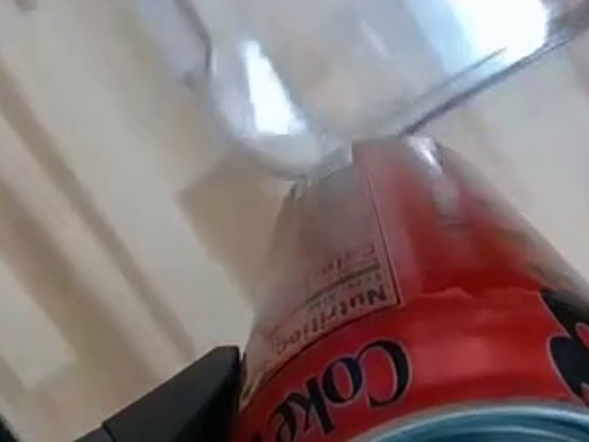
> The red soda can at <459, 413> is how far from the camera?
6.2 centimetres
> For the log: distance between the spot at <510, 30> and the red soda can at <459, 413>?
23.4 centimetres
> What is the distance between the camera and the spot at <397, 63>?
27.0 centimetres
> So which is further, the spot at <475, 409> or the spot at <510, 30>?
the spot at <510, 30>
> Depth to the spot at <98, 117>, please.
29.2 centimetres
